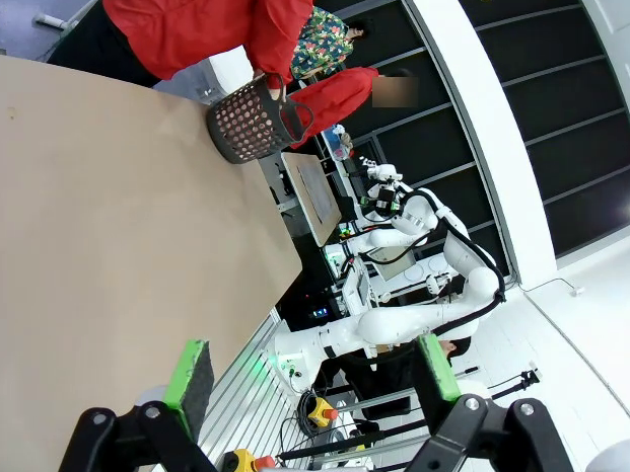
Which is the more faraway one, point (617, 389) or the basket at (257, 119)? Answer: That would be point (617, 389).
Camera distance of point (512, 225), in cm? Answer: The camera is 440.1 centimetres from point (512, 225).
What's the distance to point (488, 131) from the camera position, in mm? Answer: Point (488, 131) sits about 4201 millimetres away.
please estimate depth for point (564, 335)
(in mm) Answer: 3124 millimetres, roughly.
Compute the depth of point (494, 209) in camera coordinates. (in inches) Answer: 181.7 inches, roughly.
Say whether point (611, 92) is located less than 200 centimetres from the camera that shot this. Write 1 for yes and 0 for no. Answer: 0
